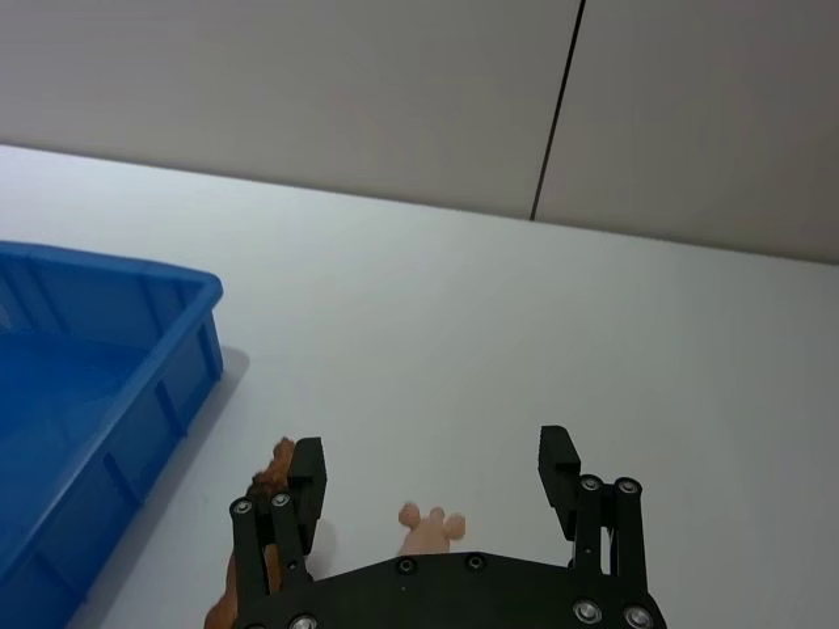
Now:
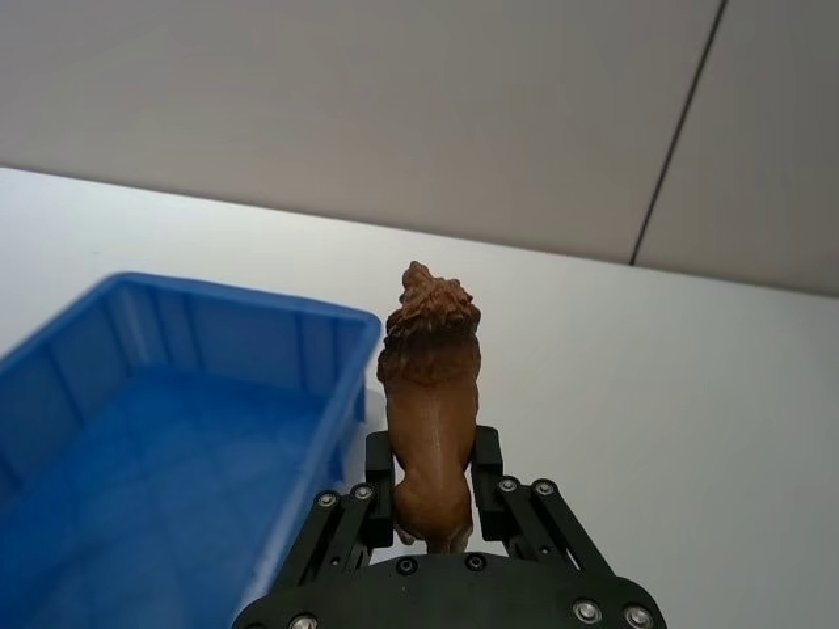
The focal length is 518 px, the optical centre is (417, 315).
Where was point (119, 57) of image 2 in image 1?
out of view
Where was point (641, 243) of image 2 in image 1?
[539, 197]
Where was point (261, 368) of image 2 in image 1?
[120, 331]
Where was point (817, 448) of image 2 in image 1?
[664, 395]
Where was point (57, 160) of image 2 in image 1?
out of view
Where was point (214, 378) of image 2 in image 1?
[77, 342]
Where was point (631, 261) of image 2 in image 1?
[531, 216]
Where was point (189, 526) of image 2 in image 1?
[25, 485]
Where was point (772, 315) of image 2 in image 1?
[658, 267]
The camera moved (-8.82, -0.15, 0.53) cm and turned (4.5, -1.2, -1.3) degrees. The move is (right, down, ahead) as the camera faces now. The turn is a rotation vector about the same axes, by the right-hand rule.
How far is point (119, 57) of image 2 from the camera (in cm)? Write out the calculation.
Match in image 1: out of view, so can't triangulate
Depth by eye: about 49.6 cm
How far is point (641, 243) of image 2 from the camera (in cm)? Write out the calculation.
Match in image 1: (539, 197)
Lens distortion: small
Without the rotation = (539, 197) rotated by (-4.5, 1.2, 1.3) degrees = (551, 242)
Shift in x = 551 - 641 = -90 px
Pixels from centre = 551 - 417 = 134 px
Depth = (focal length * move right - pixels from centre * move ahead) / shift = (518 * (-8.82) - 134 * 0.53) / (-90) = (-4568.76 - 71.02) / (-90) = -4639.78 / (-90) = 51.6 cm
